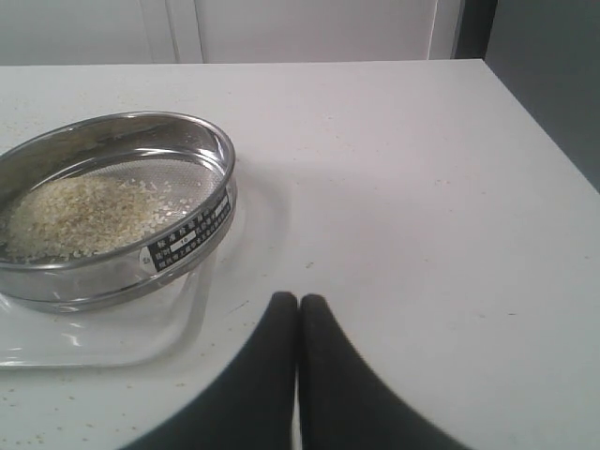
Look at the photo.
Input: How far is the white tray at pixel (104, 342) from the fingertips, broken down into sideways, up-down and forward-back?
Options: right 12.4 cm, up 11.9 cm and forward 15.3 cm | left 12.4 cm, down 11.9 cm and forward 15.3 cm | right 12.4 cm, down 11.9 cm and forward 15.3 cm | left 12.4 cm, up 11.9 cm and forward 15.3 cm
Output: left 12.4 cm, down 11.9 cm and forward 15.3 cm
Input: Exercise: find the lateral displacement from the fingertips to the steel sieve at pixel (179, 130).
Options: right 10.8 cm | left 10.8 cm
Output: left 10.8 cm
Input: How far is the steel sieve at pixel (179, 130) in front of your fingers, counting only the direction they point?
Options: 54.8 cm | 33.5 cm | 146.0 cm | 89.4 cm
Output: 33.5 cm
